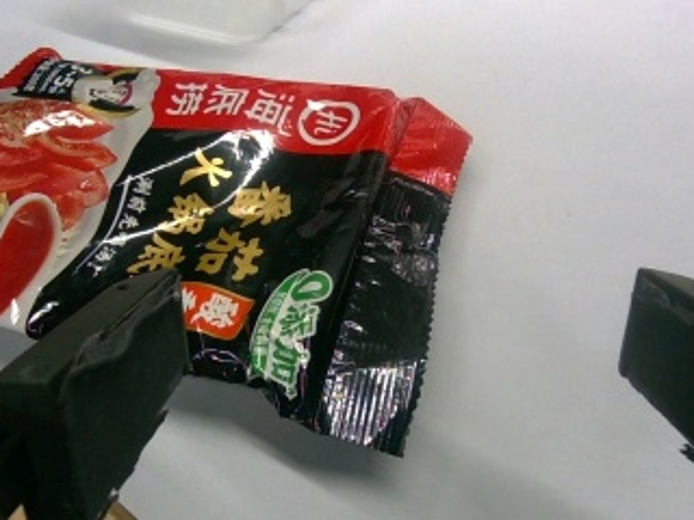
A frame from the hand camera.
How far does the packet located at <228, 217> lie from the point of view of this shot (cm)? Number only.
17.8
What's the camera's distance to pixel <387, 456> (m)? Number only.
0.153
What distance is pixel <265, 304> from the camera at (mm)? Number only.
146
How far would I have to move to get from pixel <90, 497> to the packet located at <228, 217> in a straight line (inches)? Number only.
4.9
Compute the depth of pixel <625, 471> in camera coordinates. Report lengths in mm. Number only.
145
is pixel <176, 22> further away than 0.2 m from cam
Yes
